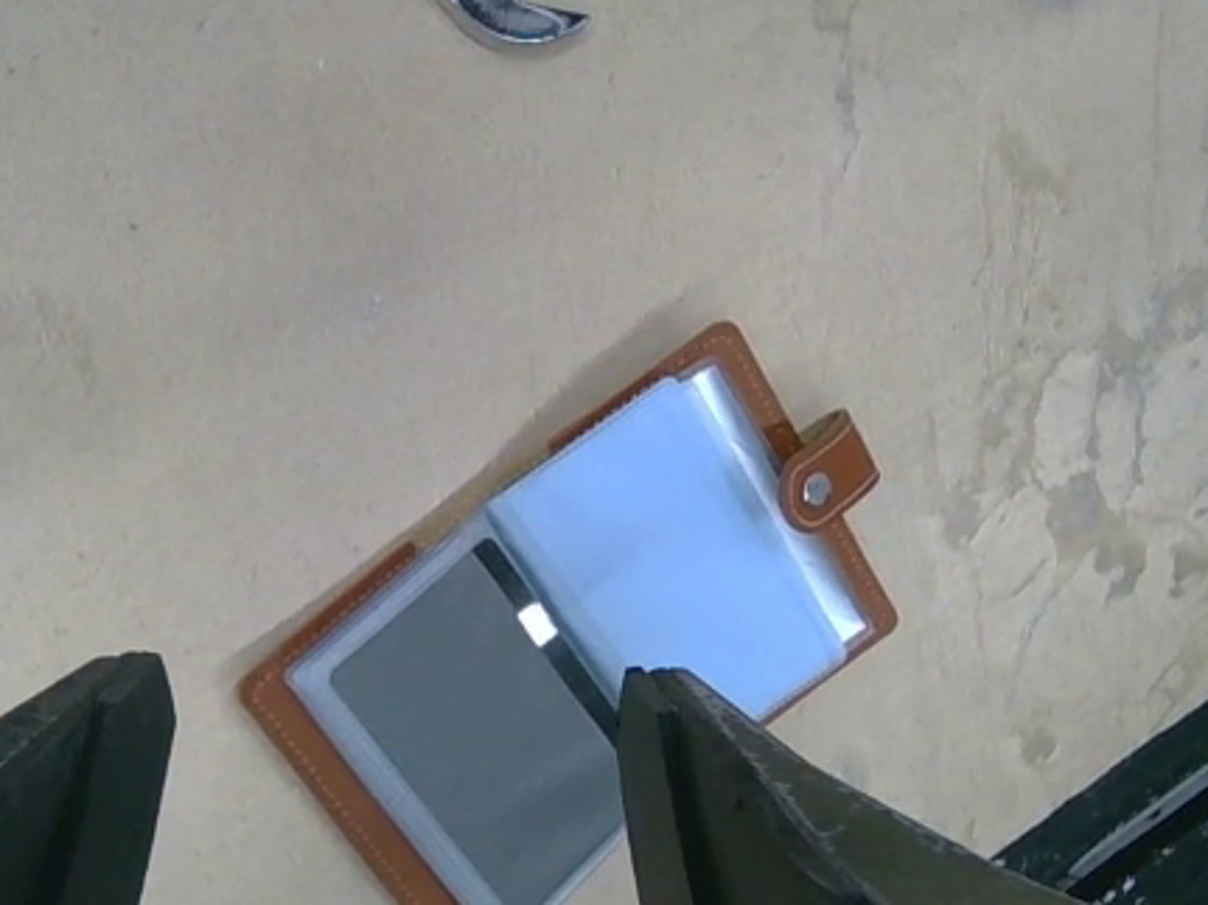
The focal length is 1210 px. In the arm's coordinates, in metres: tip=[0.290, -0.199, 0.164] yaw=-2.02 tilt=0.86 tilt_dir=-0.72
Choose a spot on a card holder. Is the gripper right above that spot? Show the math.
Card holder: at (819, 458)
Going straight down, the gripper lands at: (230, 574)
Gap right in the image ≈ 0.146 m
Gap up in the image ≈ 0.031 m
Image right, in the arm's axes = (cos(yaw), sin(yaw)) = (cos(-2.02), sin(-2.02)) = (-0.434, -0.901)
Image up, in the arm's axes = (-sin(yaw), cos(yaw)) = (0.901, -0.434)
Move = gap right · image right + gap up · image up = 0.146 · (-0.434, -0.901) + 0.031 · (0.901, -0.434) = (-0.035, -0.145) m
New position = tip + move = (0.290, -0.199) + (-0.035, -0.145) = (0.255, -0.344) m
Distance to move = √((-0.035)² + (-0.145)²) = 0.149 m
Lined up (within 0.02 m)? 0.149 ≥ 0.02, so no
